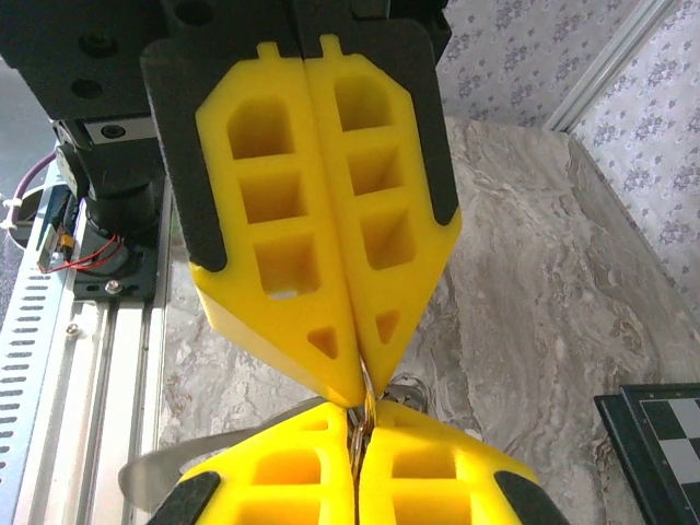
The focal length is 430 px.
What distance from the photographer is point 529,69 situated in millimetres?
764

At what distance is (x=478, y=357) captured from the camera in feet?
1.576

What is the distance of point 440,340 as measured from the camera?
0.479 meters

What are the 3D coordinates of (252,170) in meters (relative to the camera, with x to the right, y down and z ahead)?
(-0.017, -0.015, 0.071)

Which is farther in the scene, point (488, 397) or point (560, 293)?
point (560, 293)

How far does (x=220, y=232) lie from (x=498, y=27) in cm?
76.8

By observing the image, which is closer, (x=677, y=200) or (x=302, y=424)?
(x=302, y=424)

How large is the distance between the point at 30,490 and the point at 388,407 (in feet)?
1.177

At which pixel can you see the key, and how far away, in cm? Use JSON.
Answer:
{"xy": [163, 468], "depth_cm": 33.8}

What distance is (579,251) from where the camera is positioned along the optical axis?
635 mm

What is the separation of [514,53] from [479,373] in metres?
0.568

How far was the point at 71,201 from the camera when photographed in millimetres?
457

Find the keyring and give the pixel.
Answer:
[411, 387]

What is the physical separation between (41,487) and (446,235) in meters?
0.380

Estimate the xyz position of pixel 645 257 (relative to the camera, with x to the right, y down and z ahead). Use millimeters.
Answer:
(468, -9, 673)

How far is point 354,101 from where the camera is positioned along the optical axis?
8.1cm

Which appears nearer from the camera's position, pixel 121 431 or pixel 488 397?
pixel 121 431

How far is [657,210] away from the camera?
699mm

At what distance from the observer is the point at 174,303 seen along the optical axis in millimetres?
420
